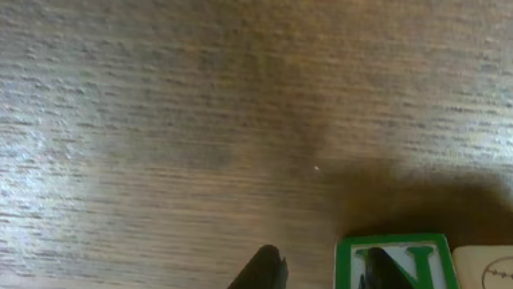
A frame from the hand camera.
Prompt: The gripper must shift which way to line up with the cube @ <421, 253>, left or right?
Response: Should be right.

